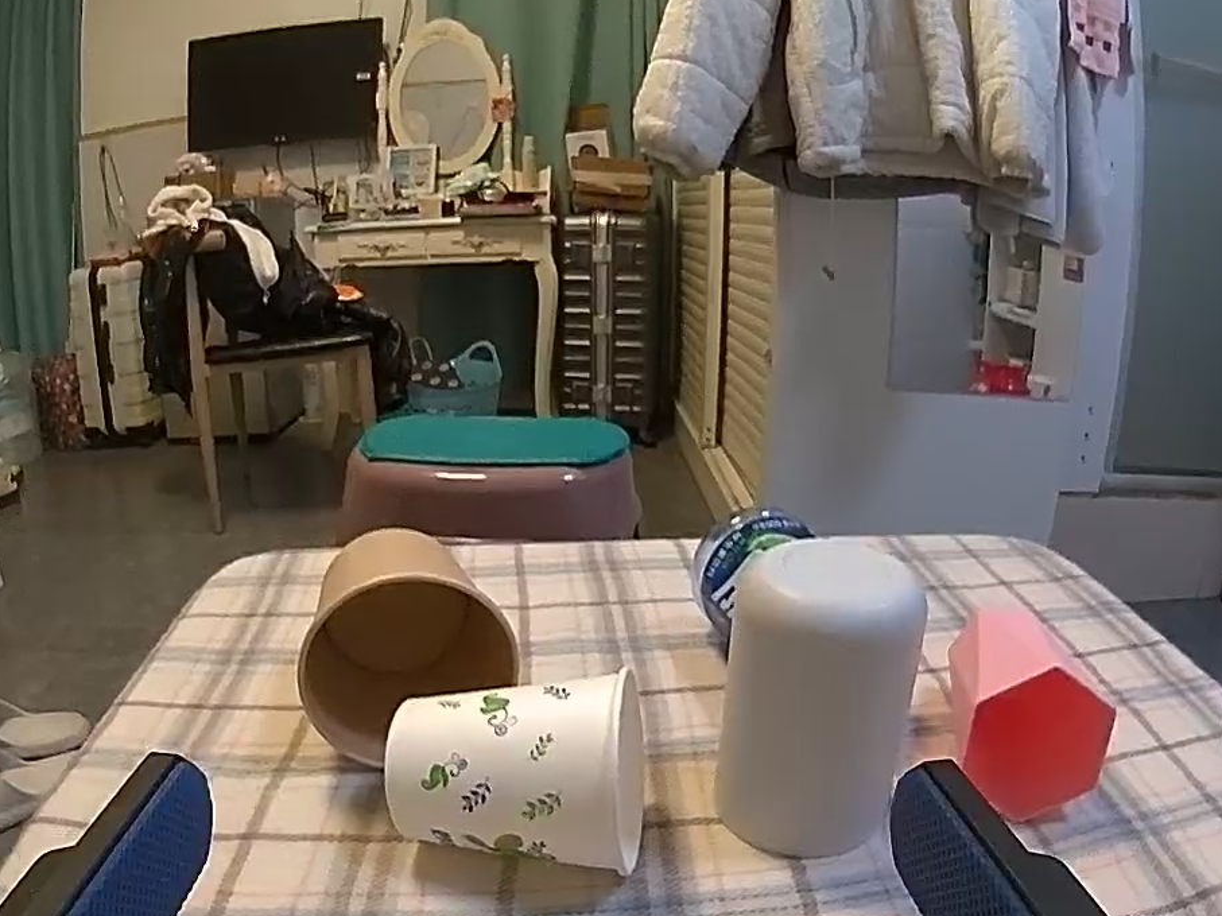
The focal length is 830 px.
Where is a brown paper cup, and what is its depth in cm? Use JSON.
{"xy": [403, 624], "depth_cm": 37.3}
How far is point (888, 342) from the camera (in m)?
1.29
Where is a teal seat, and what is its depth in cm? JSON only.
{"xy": [470, 441], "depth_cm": 94.7}
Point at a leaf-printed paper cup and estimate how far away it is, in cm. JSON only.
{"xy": [530, 769], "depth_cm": 25.5}
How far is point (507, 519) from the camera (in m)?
0.86
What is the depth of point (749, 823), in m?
0.29
